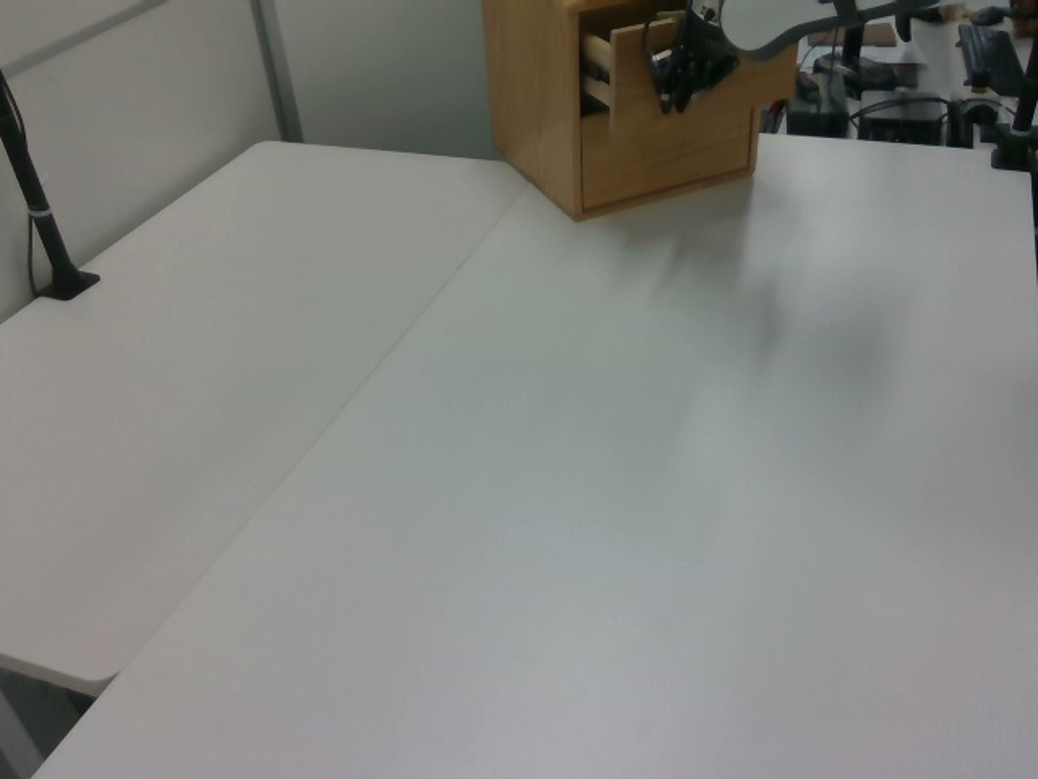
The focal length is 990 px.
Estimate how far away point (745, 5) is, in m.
1.07
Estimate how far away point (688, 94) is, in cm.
137.5
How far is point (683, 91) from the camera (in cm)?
138.4
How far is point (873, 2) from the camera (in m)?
0.99
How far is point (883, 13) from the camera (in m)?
1.00
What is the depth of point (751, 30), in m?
1.08
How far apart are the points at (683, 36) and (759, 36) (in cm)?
20.9
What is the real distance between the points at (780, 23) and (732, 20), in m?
0.06
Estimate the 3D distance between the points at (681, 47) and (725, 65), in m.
0.09
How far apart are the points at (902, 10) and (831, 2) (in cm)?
7.2
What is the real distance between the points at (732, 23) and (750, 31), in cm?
2.3
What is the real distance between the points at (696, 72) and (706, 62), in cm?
2.4
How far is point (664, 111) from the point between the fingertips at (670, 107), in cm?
1.8
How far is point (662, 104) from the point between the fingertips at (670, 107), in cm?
2.8
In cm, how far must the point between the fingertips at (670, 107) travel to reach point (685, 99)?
2.9
